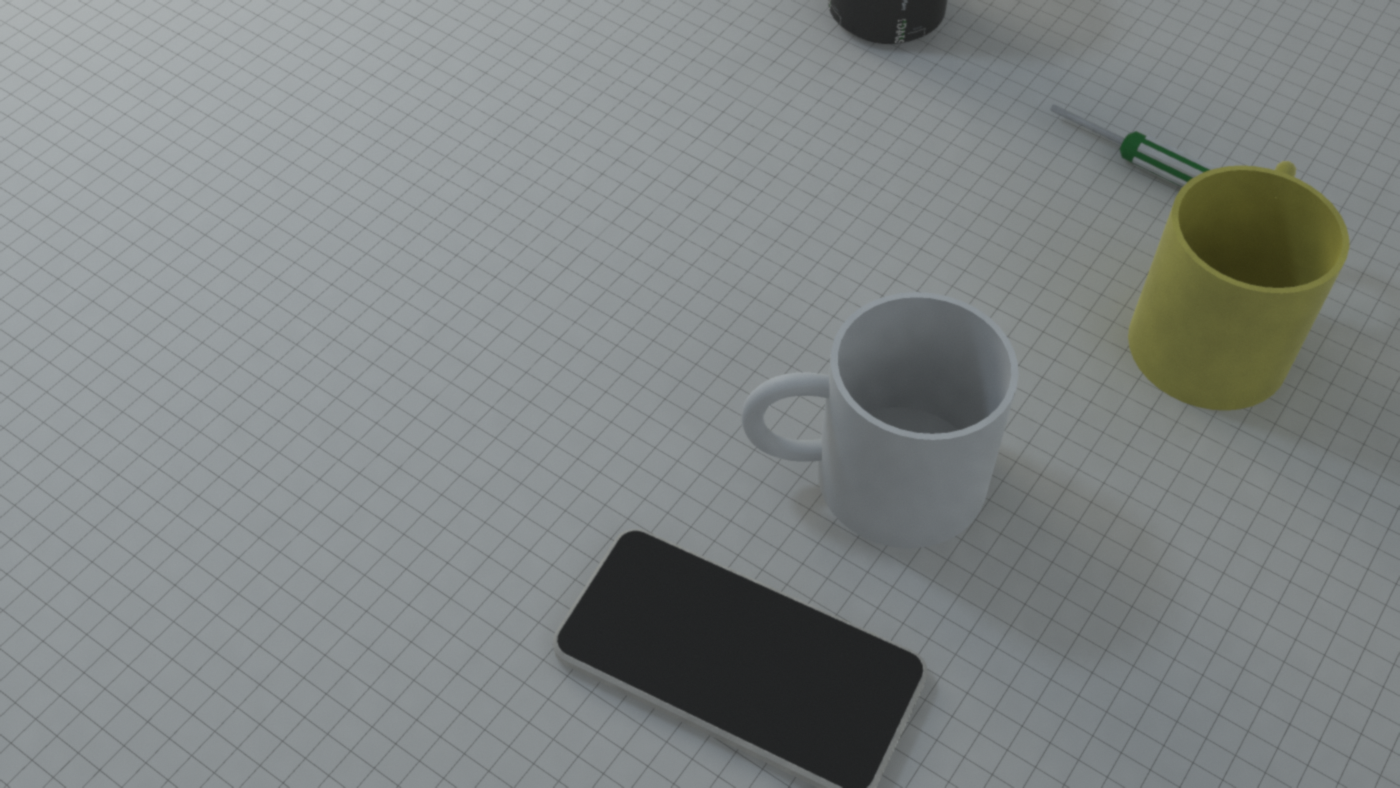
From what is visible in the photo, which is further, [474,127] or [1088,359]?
[474,127]

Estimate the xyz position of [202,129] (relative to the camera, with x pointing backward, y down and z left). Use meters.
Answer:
(-0.849, -0.147, 0.277)

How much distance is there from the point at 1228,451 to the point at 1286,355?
0.052 m

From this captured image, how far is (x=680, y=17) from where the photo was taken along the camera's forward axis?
90.8 centimetres

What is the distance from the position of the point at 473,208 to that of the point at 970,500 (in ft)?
1.032

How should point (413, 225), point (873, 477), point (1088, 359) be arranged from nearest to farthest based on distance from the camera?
point (873, 477), point (1088, 359), point (413, 225)

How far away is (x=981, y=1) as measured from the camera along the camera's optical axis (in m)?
0.917

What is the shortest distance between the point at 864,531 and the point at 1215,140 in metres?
0.334

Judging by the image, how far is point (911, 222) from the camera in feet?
2.652

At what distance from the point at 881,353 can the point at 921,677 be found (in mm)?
148

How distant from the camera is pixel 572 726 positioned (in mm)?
635

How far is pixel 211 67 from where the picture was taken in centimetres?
88.0

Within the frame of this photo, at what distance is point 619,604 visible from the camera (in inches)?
26.01

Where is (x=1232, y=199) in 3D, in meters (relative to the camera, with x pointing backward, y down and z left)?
(-0.726, -0.093, -0.254)

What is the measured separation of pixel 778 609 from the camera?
659 mm

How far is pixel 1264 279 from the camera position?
0.755 m

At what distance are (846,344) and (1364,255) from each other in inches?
12.43

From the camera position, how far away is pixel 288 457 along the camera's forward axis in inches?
28.20

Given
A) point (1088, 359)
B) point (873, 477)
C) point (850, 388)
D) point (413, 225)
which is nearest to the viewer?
point (873, 477)

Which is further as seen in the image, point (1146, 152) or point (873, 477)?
point (1146, 152)

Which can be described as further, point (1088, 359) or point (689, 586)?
point (1088, 359)

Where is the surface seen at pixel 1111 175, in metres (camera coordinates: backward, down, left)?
(-0.830, -0.119, -0.224)

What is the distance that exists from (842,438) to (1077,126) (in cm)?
30.2
